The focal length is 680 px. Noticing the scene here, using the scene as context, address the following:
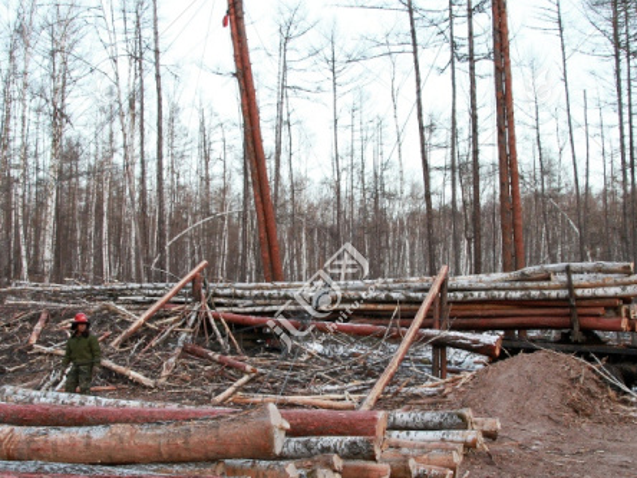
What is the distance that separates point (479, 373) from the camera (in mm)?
11088

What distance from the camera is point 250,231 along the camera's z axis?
38.7 metres

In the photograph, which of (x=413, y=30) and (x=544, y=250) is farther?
(x=544, y=250)

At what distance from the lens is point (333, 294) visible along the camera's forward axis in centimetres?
1347

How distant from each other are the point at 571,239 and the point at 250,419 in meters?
41.6

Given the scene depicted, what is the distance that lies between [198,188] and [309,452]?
133 feet

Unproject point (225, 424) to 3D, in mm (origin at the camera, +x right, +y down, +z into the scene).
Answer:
(-666, 1339, 4788)

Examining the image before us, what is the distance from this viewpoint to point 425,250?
51.4 m

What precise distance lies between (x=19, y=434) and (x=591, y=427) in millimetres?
7963

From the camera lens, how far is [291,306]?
43.4 feet

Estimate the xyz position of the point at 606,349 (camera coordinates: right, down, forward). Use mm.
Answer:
(5502, 2125, 12762)

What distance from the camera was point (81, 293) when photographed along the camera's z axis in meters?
15.0

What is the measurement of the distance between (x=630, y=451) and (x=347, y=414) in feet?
13.9

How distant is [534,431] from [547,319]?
4.57 meters

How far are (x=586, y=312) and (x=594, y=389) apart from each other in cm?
207

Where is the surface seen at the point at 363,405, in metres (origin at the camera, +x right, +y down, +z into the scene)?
(0.61, 2.26, 9.00)

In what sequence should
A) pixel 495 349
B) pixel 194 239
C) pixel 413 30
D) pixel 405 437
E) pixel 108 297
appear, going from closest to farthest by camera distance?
pixel 405 437
pixel 495 349
pixel 108 297
pixel 413 30
pixel 194 239

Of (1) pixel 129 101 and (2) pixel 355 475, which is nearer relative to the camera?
(2) pixel 355 475

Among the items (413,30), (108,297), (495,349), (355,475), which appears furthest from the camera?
(413,30)

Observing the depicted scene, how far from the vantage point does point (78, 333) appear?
10.2 m

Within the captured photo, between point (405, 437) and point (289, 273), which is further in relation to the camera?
point (289, 273)

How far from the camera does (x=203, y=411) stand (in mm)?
5984

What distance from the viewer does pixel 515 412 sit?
9.69m
